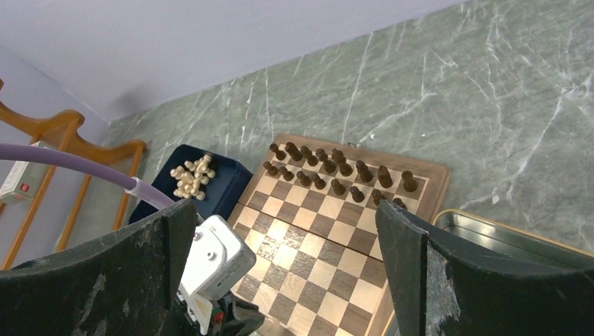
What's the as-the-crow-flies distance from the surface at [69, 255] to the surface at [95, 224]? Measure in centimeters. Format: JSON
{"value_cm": 74.2}
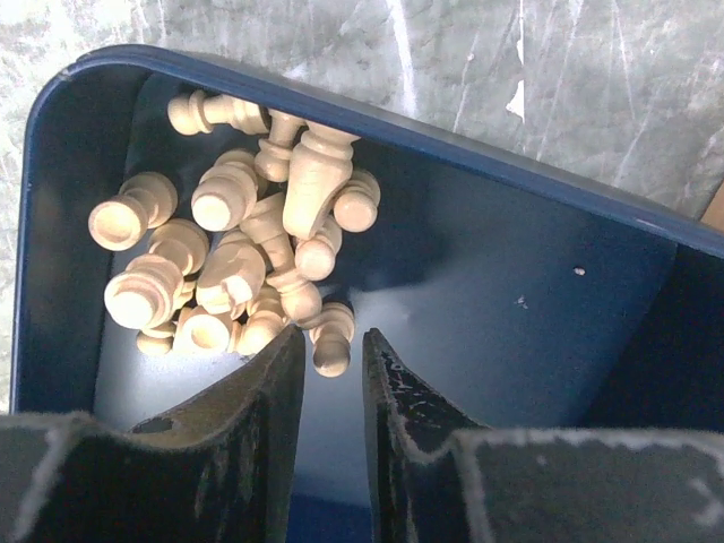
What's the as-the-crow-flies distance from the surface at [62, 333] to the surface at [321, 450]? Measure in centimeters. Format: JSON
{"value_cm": 10.8}
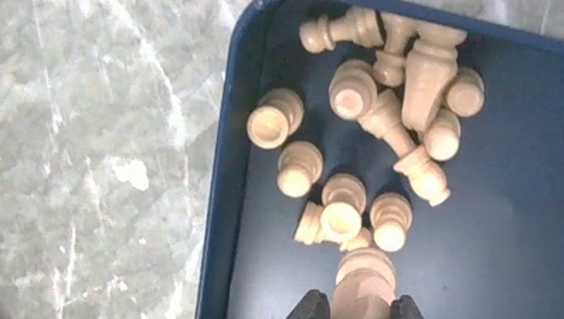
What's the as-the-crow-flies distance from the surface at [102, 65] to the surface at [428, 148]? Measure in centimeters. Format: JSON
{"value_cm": 12.2}
